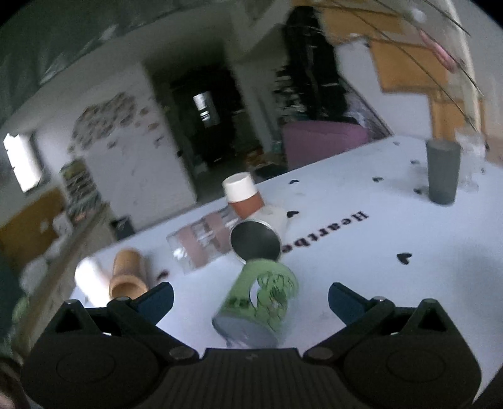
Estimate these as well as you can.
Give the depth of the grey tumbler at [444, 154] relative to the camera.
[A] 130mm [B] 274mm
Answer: B
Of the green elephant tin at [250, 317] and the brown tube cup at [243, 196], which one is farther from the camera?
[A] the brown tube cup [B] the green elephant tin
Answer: A
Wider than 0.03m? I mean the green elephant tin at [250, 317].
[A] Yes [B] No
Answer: A
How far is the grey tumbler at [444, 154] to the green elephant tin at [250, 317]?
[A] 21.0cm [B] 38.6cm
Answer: B
